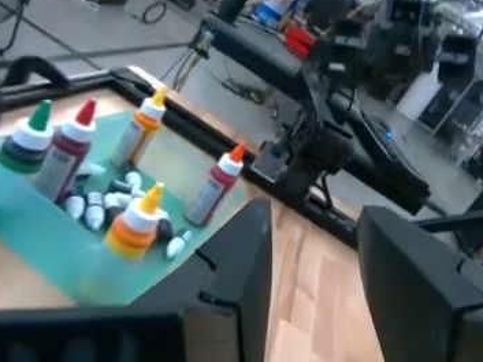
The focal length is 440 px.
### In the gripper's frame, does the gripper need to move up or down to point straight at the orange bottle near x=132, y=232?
Down.

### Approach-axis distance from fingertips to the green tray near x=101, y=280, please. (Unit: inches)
7.8 inches.

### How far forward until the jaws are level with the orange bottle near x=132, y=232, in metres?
0.210 metres.

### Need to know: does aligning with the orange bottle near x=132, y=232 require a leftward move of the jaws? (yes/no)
Yes.

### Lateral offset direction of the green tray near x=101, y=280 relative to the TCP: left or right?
Left.

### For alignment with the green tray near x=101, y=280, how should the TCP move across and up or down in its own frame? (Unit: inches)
Left 6.1 inches; down 6.7 inches.

